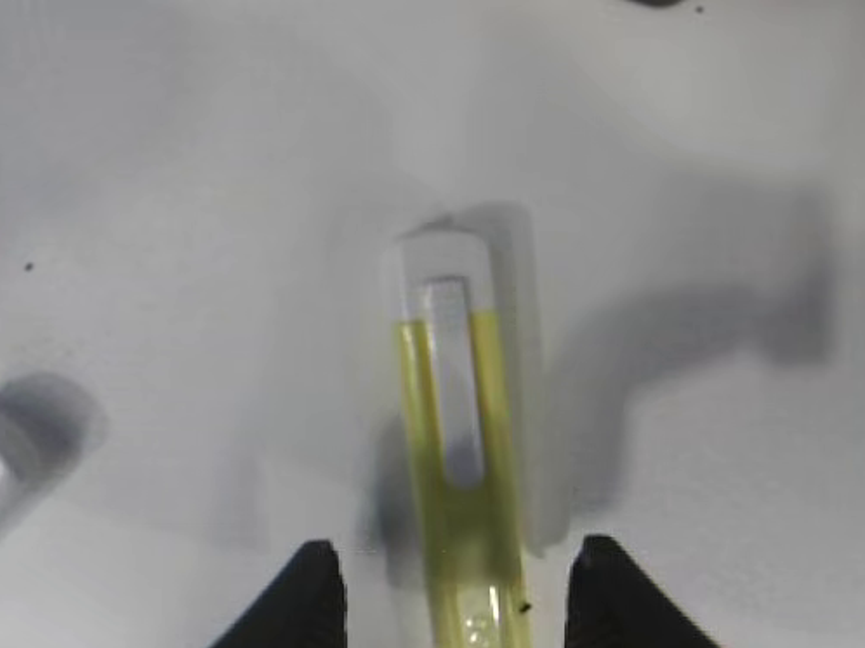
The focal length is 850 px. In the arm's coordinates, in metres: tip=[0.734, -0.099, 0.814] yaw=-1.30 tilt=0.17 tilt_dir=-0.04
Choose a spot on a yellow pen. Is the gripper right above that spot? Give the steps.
Yellow pen: pixel (469, 575)
Spot straight below the gripper: (445, 524)
Gap right in the picture ≈ 0.005 m
Gap up in the picture ≈ -0.009 m
Picture right, in the arm's axes = (cos(yaw), sin(yaw)) = (cos(-1.30), sin(-1.30)) = (0.267, -0.964)
Picture up, in the arm's axes = (-sin(yaw), cos(yaw)) = (0.964, 0.267)
Move = gap right · picture right + gap up · picture up = 0.005 · (0.267, -0.964) + (-0.009) · (0.964, 0.267) = (-0.007, -0.007) m
Target = tip + move = (0.734, -0.099) + (-0.007, -0.007) = (0.727, -0.106) m
Length of the move = √((-0.007)² + (-0.007)²) = 0.010 m
Lined up (within 0.02 m)? 0.010 < 0.02, so yes
